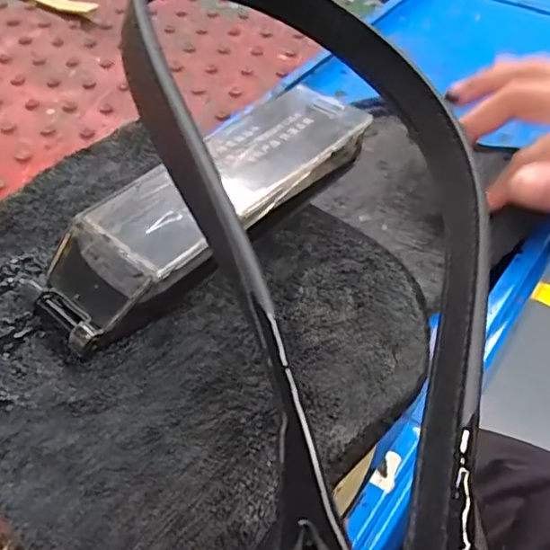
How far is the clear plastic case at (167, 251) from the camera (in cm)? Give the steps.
Endpoints: (46, 311), (370, 114)
True size: about 14.6 cm
Size in pixels = sqrt((370 - 46)^2 + (311 - 114)^2) = 379 px
Focal length: about 580 px
Depth = focal length * true size / size in pixels = 580 * 14.6 / 379 = 22.3 cm
